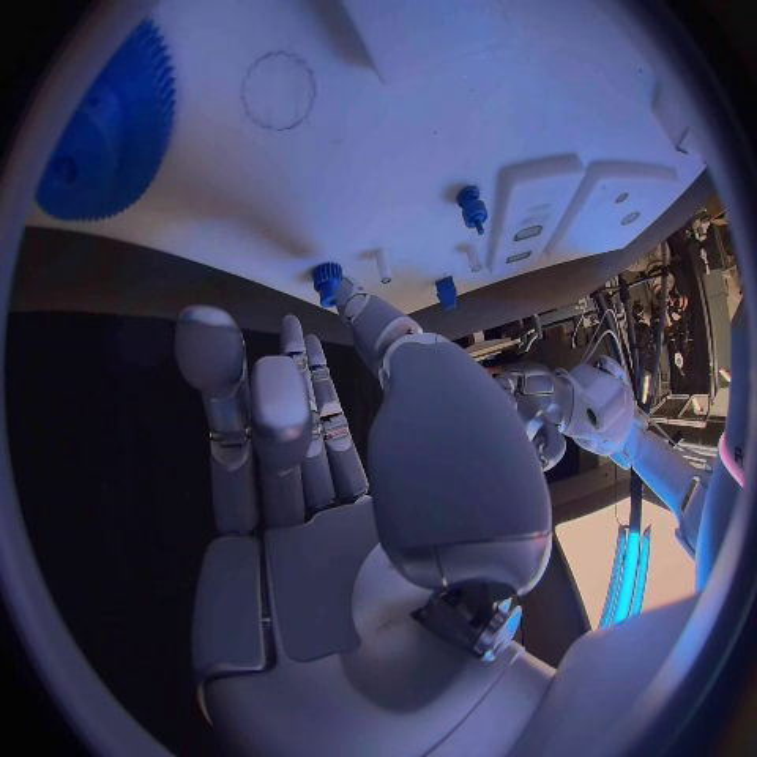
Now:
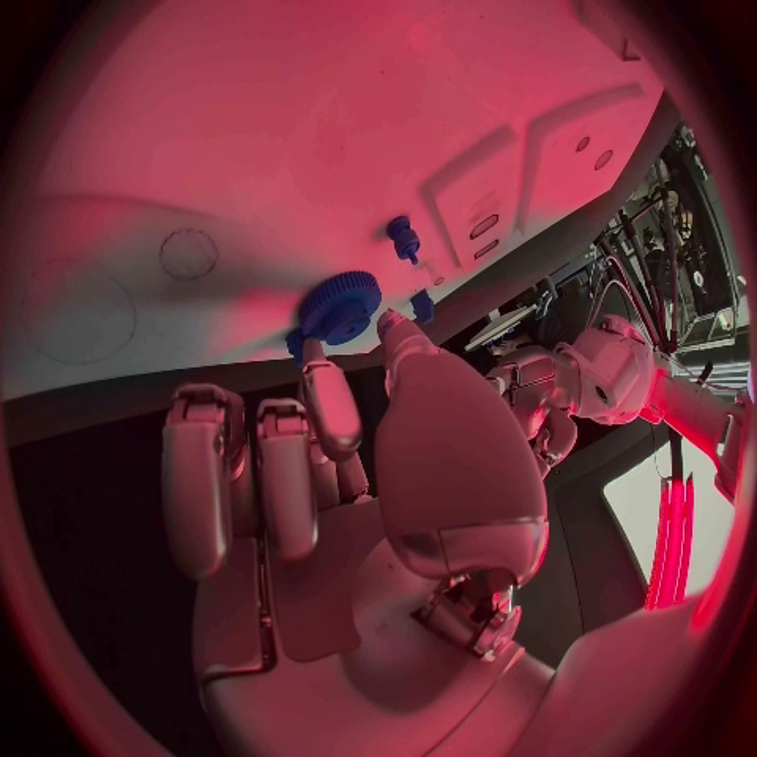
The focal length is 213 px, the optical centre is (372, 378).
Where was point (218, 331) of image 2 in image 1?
[250, 224]
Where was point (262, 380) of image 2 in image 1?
[260, 322]
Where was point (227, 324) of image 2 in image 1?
[266, 218]
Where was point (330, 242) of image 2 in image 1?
[412, 175]
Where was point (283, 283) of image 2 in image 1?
[347, 195]
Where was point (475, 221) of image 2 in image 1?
[525, 224]
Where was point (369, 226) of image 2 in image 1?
[448, 181]
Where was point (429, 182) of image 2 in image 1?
[510, 168]
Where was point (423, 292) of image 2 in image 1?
[450, 279]
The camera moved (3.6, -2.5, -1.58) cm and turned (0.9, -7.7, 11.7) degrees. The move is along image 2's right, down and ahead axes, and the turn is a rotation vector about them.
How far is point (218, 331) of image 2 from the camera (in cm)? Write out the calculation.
Match in image 1: (250, 224)
Lens distortion: too large to triangulate
Depth by eye ≈ 11.2 cm
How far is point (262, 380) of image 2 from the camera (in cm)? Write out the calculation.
Match in image 1: (260, 322)
Lens distortion: too large to triangulate
Depth by eye ≈ 24.3 cm
